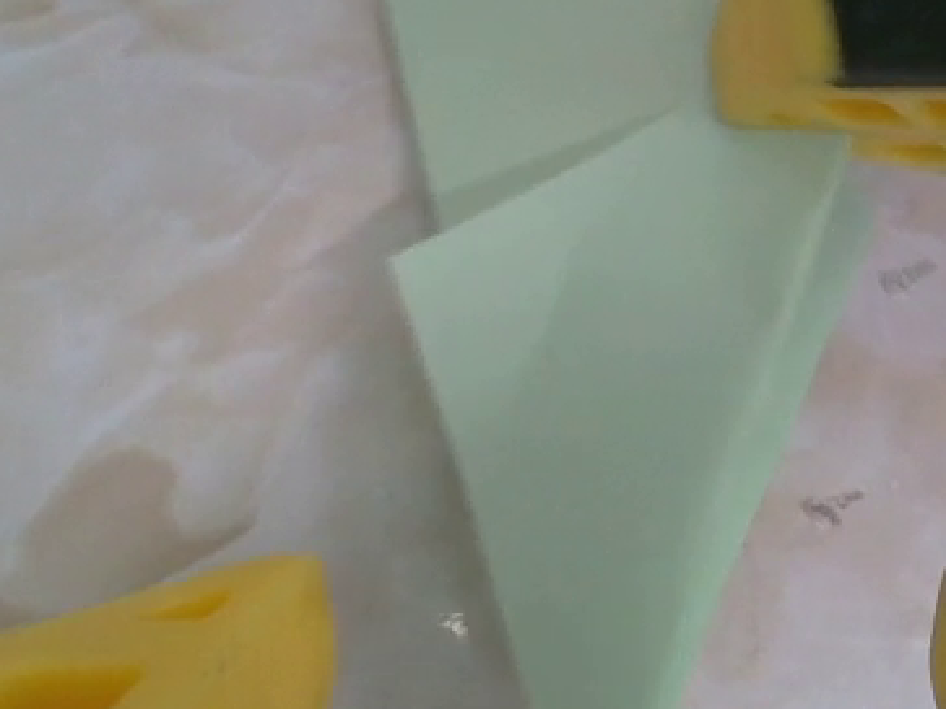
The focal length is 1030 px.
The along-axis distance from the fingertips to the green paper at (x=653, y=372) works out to 5.4 cm.
